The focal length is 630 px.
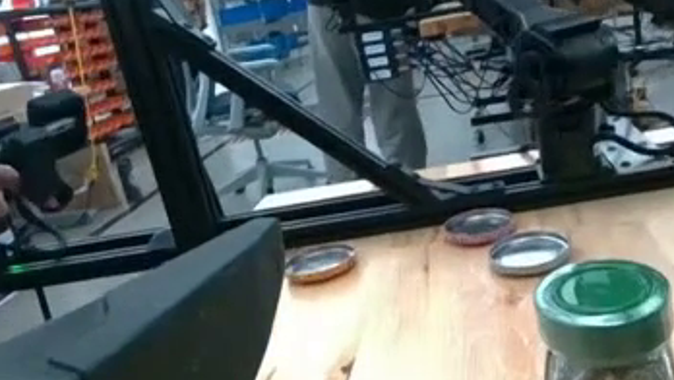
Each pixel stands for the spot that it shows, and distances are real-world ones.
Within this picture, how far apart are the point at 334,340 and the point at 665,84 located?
368.8 cm

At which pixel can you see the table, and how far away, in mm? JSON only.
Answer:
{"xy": [409, 322], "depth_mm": 427}

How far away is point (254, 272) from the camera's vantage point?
0.324 feet

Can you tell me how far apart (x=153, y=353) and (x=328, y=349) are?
35.9 cm

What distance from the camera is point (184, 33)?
0.57 meters

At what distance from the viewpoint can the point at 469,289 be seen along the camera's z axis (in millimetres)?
448

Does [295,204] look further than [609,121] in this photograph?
Yes

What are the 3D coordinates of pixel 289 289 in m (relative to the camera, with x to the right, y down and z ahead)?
(-0.036, 0.079, 0.528)

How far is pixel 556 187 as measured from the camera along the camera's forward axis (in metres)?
0.54

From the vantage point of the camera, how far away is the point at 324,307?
0.48 m

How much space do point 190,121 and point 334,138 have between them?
0.458 feet

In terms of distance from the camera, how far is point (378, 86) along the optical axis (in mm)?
2100

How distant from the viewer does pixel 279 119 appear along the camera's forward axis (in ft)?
1.89

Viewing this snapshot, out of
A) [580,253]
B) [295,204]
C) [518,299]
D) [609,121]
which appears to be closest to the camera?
[518,299]

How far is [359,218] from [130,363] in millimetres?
526

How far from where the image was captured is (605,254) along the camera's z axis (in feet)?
1.44

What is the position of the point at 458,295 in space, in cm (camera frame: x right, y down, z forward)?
(8.6, 7.4, 44.3)

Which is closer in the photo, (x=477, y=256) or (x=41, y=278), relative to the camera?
(x=477, y=256)
